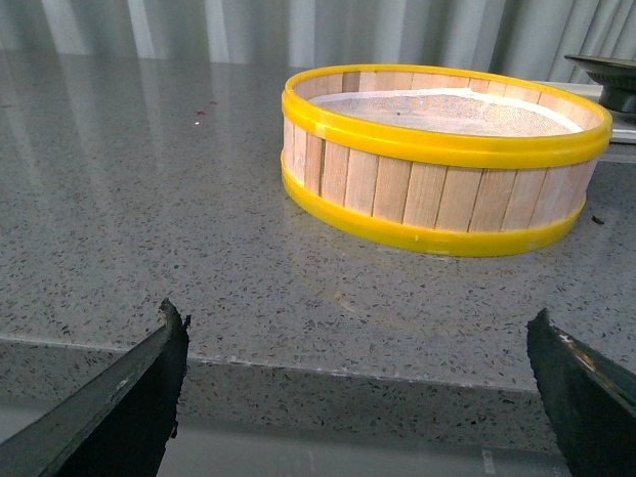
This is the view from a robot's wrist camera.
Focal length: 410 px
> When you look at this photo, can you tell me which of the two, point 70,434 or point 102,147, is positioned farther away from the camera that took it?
Point 102,147.
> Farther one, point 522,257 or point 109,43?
Point 109,43.
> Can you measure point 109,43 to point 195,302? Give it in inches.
31.1 in.
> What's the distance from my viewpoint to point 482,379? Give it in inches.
6.2 in.
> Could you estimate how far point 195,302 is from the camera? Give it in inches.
7.4 in.
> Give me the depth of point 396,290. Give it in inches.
8.0 in.
